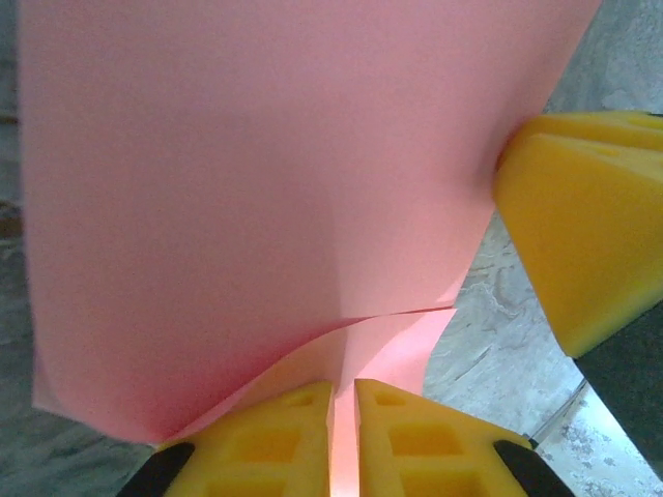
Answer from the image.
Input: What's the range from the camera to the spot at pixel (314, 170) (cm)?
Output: ~6.0 cm
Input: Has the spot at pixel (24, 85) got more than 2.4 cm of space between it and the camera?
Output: yep
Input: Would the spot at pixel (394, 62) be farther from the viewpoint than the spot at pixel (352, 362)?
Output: nope
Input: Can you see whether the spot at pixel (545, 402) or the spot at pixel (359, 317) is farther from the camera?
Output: the spot at pixel (545, 402)
